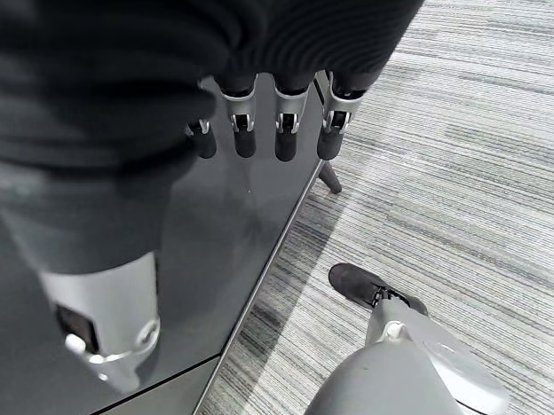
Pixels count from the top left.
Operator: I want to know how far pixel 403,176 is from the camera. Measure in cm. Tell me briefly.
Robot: 59.3 centimeters or so.
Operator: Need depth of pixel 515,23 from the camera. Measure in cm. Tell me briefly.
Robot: 58.7 centimeters or so.
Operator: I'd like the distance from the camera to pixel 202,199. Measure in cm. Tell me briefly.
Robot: Around 24.5 centimeters.
